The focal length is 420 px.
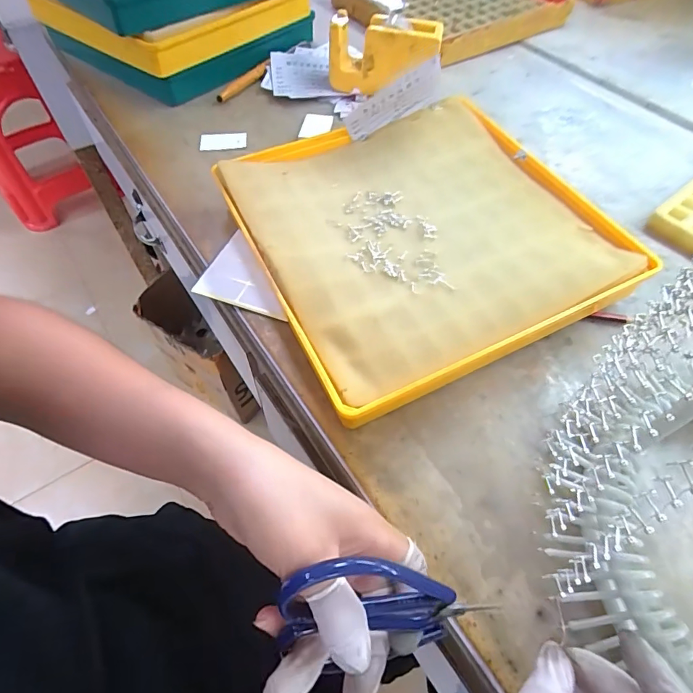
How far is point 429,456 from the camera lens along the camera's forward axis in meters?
0.275

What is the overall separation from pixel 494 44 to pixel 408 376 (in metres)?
0.614

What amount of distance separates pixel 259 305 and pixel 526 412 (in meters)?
0.216

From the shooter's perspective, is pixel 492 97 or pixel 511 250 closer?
pixel 511 250

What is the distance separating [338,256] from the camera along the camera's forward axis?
0.328 m

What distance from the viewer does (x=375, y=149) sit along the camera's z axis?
1.364ft

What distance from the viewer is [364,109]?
1.243ft

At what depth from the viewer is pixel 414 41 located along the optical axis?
0.486m

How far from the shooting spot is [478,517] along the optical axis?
10.04 inches

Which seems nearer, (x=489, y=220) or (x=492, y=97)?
(x=489, y=220)

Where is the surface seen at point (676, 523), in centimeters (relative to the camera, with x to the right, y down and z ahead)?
(20.5, 11.0, 26.1)

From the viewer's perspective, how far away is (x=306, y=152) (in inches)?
15.97

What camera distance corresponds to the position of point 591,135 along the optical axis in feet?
1.667

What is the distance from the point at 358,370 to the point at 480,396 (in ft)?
0.305

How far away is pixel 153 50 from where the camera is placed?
457mm

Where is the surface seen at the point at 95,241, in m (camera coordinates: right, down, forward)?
(-0.841, -0.351, 1.404)

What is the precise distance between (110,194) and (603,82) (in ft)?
2.979

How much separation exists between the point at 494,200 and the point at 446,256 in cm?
7.9

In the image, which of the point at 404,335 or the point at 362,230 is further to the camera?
the point at 362,230

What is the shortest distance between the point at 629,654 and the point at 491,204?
317 mm

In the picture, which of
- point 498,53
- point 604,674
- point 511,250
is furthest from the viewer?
point 498,53

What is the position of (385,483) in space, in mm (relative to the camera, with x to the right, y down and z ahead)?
(24, 86, 264)

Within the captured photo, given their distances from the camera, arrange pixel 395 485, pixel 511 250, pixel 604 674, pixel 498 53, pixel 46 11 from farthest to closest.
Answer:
pixel 498 53 > pixel 46 11 > pixel 511 250 > pixel 395 485 > pixel 604 674
